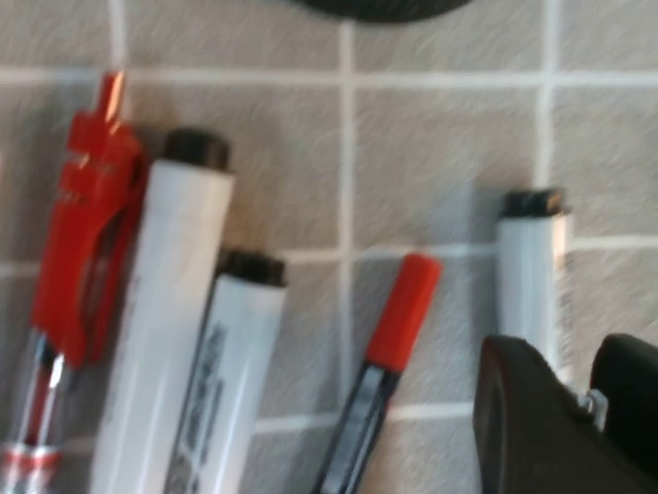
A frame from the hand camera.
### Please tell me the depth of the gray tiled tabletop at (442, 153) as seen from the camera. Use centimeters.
14.5 centimeters.

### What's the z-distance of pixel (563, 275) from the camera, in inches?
5.5 inches.

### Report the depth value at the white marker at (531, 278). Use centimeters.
14.0 centimeters.

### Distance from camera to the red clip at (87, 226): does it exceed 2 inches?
Yes.

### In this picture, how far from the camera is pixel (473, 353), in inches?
6.0 inches.

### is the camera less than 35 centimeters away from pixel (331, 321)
Yes.

